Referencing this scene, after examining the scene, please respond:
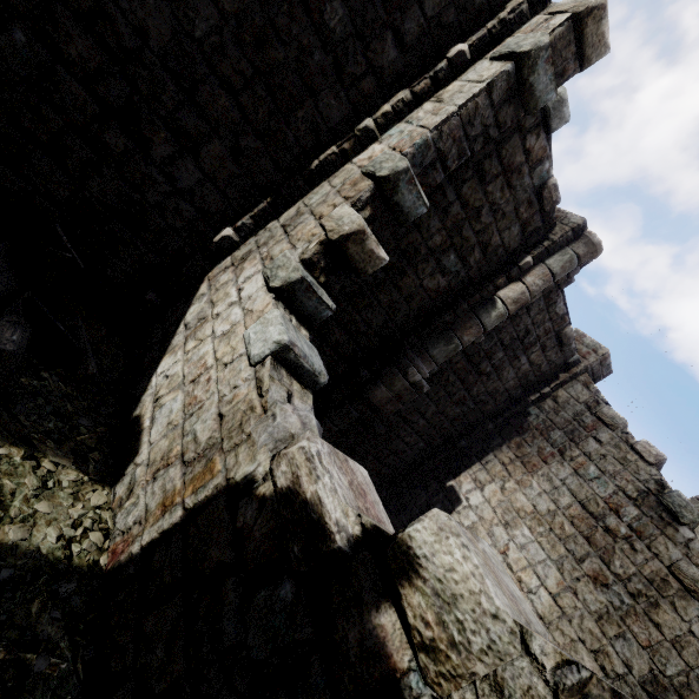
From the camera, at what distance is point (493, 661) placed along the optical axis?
1592 millimetres

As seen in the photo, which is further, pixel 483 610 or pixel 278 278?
pixel 278 278

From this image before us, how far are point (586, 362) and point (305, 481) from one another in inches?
455

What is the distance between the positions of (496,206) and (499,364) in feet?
14.9

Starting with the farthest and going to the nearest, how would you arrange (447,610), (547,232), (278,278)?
(547,232) > (278,278) > (447,610)

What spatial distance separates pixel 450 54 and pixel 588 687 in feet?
22.6

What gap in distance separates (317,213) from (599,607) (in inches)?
396

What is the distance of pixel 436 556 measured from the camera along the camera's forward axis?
191 centimetres

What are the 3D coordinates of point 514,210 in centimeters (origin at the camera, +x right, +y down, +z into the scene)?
(334, -282, 783)

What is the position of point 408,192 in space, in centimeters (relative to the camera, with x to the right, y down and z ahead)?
(78, -209, 513)

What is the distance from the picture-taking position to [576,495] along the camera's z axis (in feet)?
31.9

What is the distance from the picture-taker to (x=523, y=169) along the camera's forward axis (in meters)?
7.36

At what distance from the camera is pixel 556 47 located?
17.3 ft

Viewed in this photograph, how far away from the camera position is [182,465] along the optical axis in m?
3.45

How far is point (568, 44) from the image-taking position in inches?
208

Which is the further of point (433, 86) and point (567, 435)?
point (567, 435)

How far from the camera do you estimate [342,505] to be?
239cm

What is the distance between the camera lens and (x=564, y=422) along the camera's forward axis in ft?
36.0

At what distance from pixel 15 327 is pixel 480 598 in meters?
4.60

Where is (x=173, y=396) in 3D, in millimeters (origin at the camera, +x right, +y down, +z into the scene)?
(-2025, 546, 4271)

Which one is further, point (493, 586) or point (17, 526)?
point (17, 526)

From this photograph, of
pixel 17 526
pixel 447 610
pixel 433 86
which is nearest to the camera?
pixel 447 610

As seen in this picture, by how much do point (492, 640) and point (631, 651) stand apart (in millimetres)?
9316
